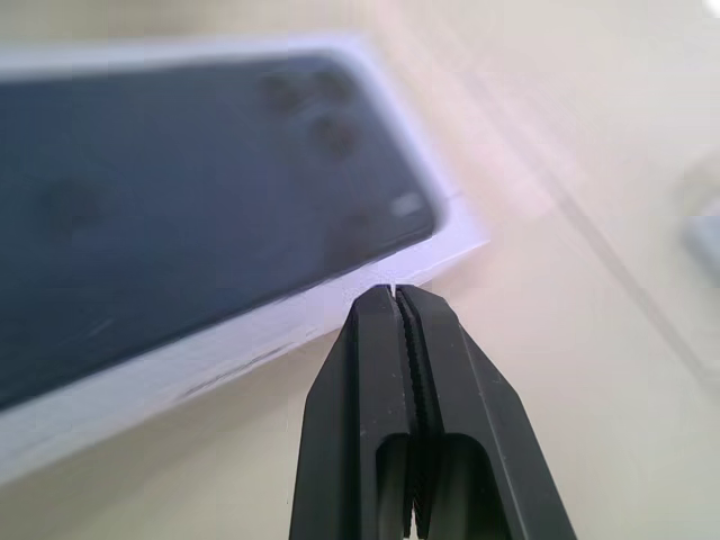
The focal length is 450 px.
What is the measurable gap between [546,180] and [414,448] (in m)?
0.195

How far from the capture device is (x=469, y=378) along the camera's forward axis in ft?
0.216

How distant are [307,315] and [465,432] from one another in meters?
0.053

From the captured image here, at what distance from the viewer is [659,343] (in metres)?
0.202

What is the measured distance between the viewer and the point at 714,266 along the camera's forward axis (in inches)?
9.44

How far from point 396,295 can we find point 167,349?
0.168 ft

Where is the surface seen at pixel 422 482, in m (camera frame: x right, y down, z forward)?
(0.010, 0.031, 0.064)

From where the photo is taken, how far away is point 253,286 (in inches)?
4.06

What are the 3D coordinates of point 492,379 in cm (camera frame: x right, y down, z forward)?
(2.1, 1.7, 6.9)

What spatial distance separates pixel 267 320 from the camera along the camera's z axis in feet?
0.337

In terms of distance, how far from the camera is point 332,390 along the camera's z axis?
0.220ft

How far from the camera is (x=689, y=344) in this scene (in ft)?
0.685

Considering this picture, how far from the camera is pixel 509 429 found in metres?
0.062

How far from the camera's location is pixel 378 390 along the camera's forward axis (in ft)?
0.208

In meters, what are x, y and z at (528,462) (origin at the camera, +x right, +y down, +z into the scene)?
(0.023, 0.026, 0.058)

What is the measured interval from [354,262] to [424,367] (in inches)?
2.12
